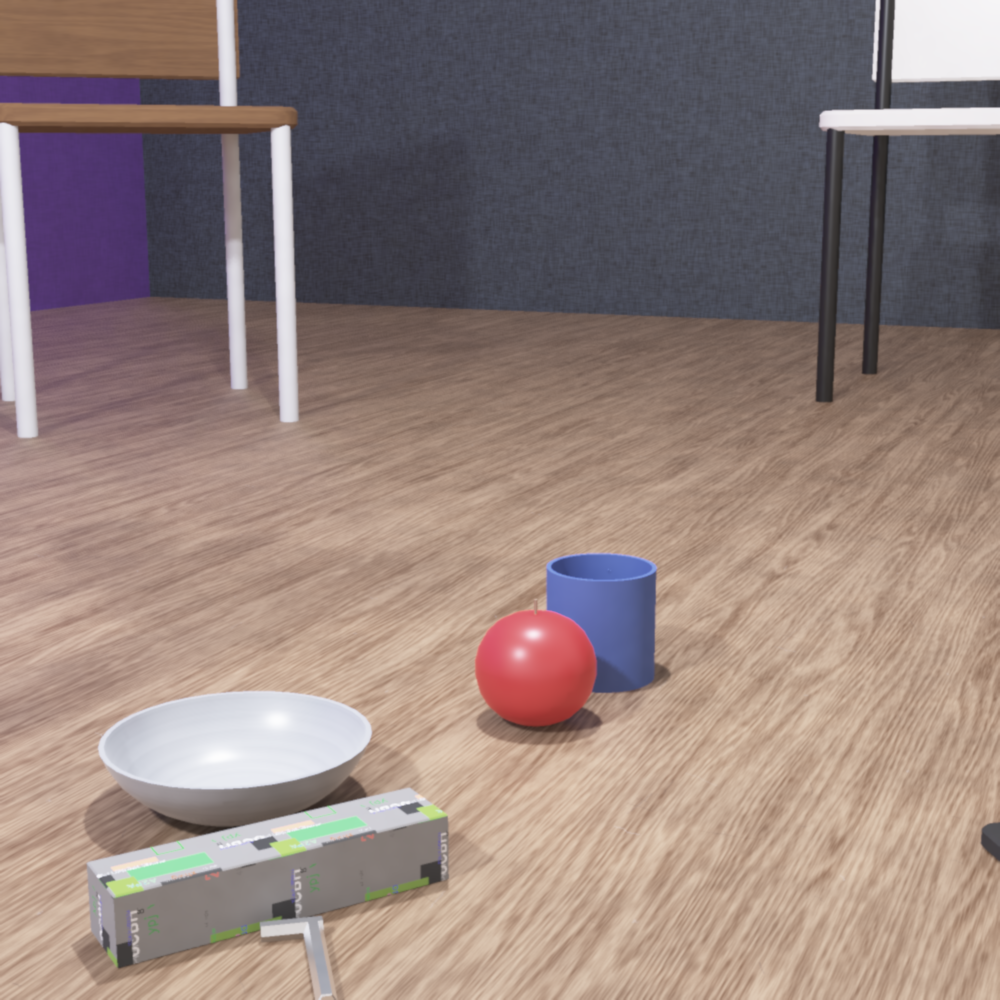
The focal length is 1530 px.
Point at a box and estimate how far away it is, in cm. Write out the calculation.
Pixel: (264, 874)
Opposite edges: (90, 918), (447, 835)
Size in the image = √((447 − 90)² + (918 − 835)²) = 367 px
Physical size ≈ 18.4 cm
Depth = focal length × physical size / size in the image = 1530 × 18.4 / 367 = 76.7 cm
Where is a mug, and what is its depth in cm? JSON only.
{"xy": [609, 613], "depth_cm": 109.5}
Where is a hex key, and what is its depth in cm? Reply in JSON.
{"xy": [313, 949], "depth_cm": 72.7}
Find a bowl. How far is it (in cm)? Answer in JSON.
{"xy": [235, 755], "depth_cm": 96.6}
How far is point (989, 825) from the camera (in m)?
0.854
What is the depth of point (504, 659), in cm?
101.0
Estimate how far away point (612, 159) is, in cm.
392.5
